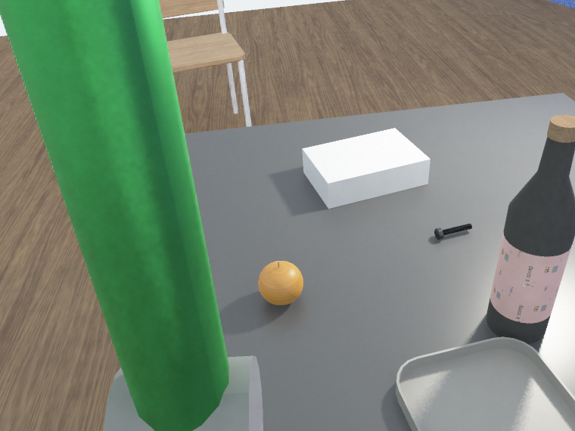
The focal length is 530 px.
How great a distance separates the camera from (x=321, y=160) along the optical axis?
100.6 cm

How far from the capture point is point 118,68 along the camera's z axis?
24.8 cm

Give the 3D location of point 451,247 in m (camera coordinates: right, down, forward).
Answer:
(0.267, 0.052, 0.857)

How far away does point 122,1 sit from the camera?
238 millimetres

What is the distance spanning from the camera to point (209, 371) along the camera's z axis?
1.200ft

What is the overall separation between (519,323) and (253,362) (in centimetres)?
40.2

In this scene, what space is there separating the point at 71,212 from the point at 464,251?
0.69 meters

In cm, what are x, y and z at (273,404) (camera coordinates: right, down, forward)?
(-1.7, 23.2, 64.4)

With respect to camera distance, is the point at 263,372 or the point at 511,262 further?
the point at 263,372

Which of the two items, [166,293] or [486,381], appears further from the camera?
[486,381]

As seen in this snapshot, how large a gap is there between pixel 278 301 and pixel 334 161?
350 mm

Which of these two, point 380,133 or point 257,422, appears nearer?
point 257,422

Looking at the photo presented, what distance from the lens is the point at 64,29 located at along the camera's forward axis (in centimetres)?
23.2

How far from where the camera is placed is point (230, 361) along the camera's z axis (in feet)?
1.38

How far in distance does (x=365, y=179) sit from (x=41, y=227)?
5.781 feet

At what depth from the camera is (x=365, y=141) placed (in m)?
1.06

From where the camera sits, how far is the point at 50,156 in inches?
10.88
